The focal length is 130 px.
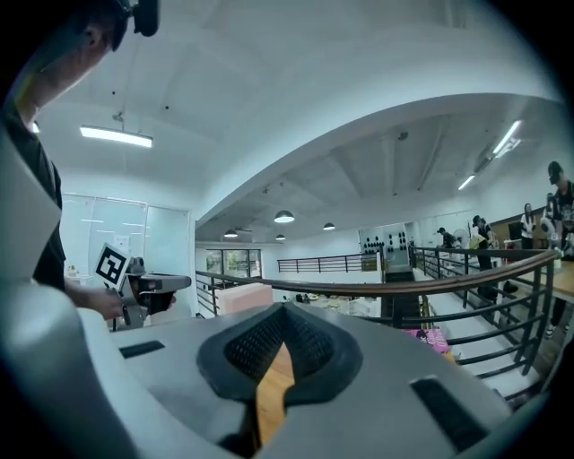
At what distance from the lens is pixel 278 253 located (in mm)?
9013

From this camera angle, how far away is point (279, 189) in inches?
175.33

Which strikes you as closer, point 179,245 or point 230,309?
point 230,309

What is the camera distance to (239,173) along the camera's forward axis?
65.57 inches

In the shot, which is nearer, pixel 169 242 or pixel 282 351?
pixel 282 351

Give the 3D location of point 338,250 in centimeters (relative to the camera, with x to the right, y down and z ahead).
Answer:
(268.3, 78.1, 666.6)

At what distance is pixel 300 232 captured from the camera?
7569mm

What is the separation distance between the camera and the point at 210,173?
8.184 feet

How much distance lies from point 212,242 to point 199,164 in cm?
352.6

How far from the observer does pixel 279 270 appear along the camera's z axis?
8.86 metres

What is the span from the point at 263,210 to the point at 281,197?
55.02 inches

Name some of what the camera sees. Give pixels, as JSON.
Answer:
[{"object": "pink book", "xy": [430, 338]}]

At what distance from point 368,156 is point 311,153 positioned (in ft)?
9.98

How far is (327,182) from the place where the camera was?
4.32 meters

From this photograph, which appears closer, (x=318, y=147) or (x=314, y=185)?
(x=318, y=147)

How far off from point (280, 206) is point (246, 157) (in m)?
4.25

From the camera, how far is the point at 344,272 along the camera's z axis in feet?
20.71

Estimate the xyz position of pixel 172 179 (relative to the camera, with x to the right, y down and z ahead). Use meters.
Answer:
(-2.492, -1.224, 2.333)
